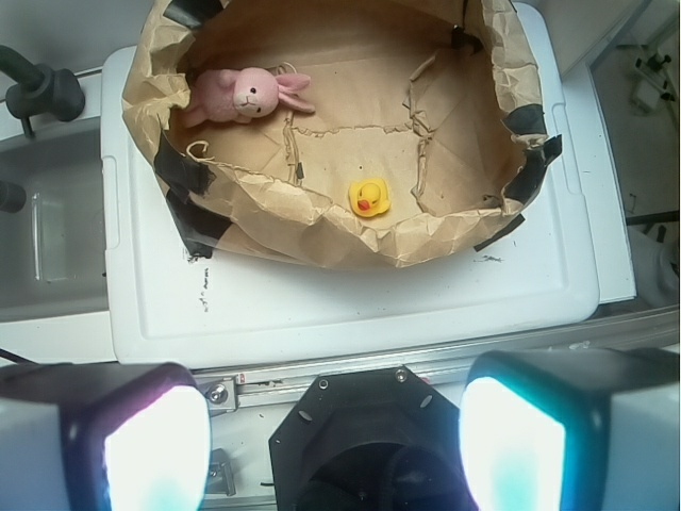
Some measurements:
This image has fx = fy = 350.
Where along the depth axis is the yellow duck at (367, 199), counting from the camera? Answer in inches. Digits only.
10.8
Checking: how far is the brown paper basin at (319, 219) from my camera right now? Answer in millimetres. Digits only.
187
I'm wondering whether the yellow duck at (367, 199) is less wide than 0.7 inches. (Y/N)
N
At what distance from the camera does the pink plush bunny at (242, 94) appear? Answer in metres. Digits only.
0.267
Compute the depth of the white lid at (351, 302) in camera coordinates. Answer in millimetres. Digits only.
286
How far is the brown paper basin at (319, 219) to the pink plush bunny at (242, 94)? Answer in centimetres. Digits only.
14.7
